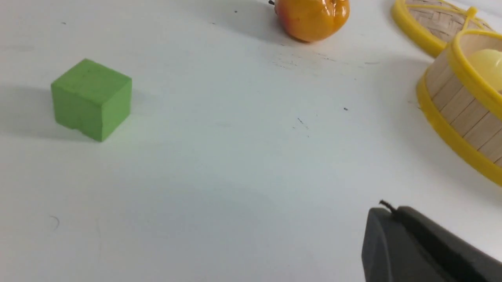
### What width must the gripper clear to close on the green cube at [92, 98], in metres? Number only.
0.054

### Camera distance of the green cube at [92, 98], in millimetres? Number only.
219

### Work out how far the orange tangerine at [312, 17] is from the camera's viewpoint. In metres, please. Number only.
0.378

